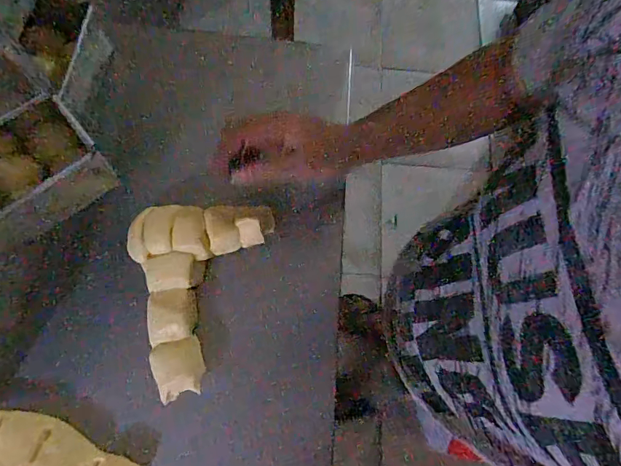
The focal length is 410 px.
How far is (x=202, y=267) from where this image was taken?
407mm

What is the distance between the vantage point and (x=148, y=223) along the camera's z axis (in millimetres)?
398

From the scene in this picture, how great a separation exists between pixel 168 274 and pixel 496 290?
0.290 m

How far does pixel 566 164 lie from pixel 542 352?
106 millimetres

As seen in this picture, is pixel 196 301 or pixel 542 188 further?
pixel 196 301

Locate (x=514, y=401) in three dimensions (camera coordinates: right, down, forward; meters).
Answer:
(0.128, 0.106, 0.259)

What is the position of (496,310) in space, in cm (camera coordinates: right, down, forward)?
(12.5, 5.2, 27.7)

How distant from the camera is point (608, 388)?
0.652 feet

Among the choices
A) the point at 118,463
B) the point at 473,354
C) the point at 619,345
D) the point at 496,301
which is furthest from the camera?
the point at 118,463

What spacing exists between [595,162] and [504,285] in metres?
0.091

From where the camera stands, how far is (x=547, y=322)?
231 millimetres

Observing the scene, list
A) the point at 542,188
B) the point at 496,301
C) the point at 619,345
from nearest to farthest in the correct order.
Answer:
the point at 619,345, the point at 542,188, the point at 496,301

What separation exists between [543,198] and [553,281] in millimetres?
49

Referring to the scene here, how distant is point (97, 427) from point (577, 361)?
15.15 inches

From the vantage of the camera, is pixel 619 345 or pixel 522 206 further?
pixel 522 206

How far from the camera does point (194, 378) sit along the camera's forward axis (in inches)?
14.86

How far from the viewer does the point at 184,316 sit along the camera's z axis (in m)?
0.394

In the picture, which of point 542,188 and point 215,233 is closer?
point 542,188

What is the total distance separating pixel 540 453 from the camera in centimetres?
24.8

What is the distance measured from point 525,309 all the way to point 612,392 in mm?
60

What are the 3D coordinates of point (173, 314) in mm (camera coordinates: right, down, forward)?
(-131, 78, 391)

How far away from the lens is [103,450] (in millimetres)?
365

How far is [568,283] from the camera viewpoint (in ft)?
0.724
